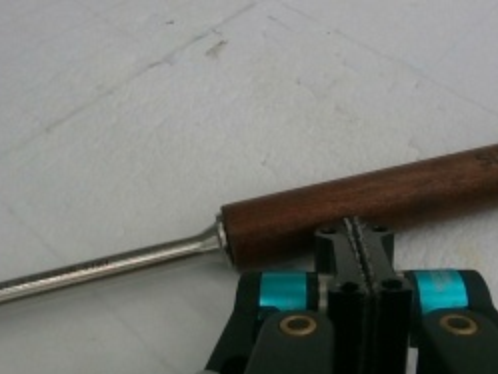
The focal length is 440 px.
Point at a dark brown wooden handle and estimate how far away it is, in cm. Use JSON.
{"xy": [437, 189], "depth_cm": 11.7}
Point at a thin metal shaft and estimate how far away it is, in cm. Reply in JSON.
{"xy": [199, 247], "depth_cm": 11.4}
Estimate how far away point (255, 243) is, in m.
0.111
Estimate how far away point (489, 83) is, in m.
0.151
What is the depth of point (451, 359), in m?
0.063
